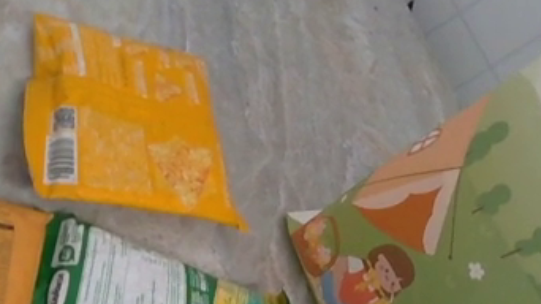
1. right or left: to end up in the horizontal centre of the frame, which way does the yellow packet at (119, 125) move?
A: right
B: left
A
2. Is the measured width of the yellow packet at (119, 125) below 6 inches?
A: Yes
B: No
A
